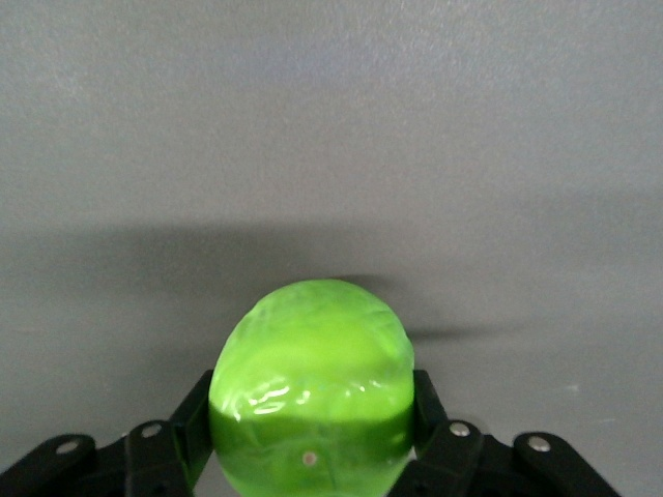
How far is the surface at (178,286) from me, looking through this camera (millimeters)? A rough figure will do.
170

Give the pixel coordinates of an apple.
(311,384)

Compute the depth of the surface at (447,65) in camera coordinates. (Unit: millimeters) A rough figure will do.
147

